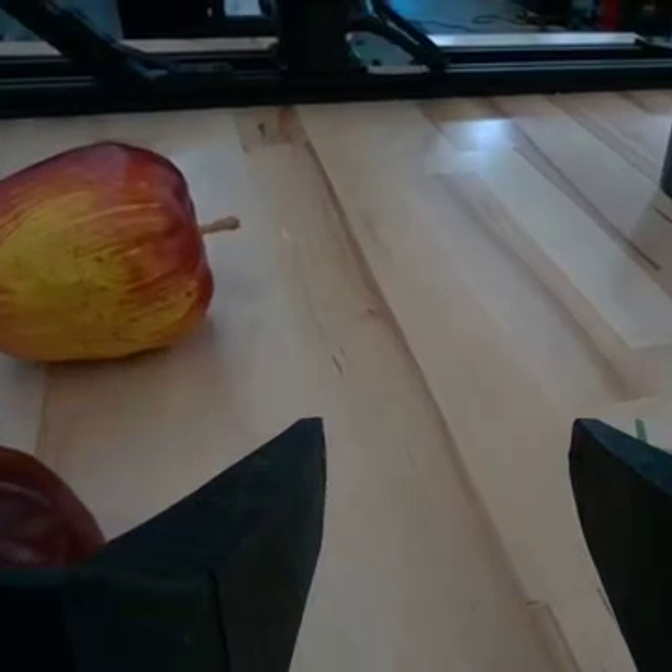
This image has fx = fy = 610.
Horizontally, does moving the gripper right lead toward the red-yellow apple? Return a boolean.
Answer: false
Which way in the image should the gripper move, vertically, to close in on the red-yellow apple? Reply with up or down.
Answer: up
